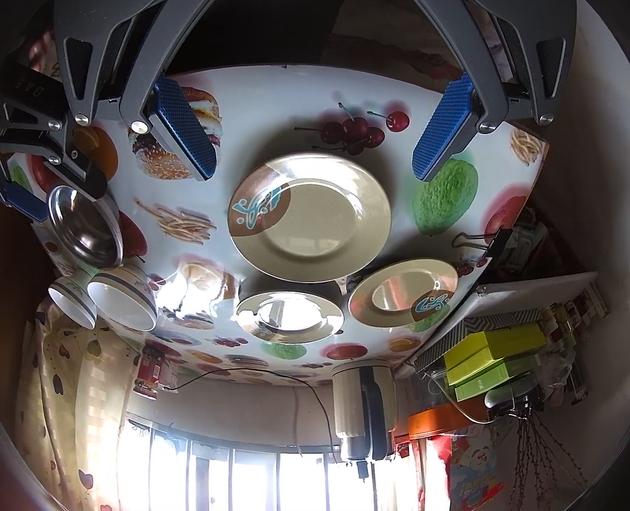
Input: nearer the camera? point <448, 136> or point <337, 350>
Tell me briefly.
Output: Point <448, 136>, it seems.
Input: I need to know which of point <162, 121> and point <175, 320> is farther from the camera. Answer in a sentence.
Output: Point <175, 320> is further away.
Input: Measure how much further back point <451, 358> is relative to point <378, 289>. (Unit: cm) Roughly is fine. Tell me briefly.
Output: Just about 16 cm.
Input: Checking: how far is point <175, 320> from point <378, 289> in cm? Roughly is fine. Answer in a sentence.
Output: I get 34 cm.
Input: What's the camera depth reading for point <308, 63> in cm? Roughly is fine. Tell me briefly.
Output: Approximately 13 cm.
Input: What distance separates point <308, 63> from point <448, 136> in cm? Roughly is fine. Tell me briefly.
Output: About 12 cm, straight-line.
